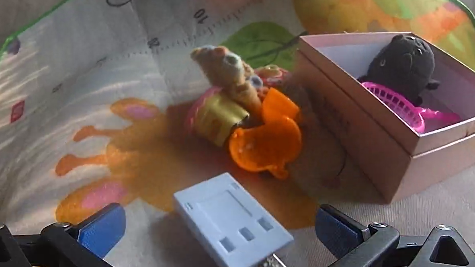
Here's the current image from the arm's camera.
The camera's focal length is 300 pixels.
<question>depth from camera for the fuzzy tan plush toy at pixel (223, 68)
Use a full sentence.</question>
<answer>The z-distance from the camera to the fuzzy tan plush toy at pixel (223, 68) is 25.2 cm.</answer>
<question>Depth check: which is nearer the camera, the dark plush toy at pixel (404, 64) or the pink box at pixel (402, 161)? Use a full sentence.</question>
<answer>Comparing how far the dark plush toy at pixel (404, 64) and the pink box at pixel (402, 161) are from the camera, the nearer is the pink box.</answer>
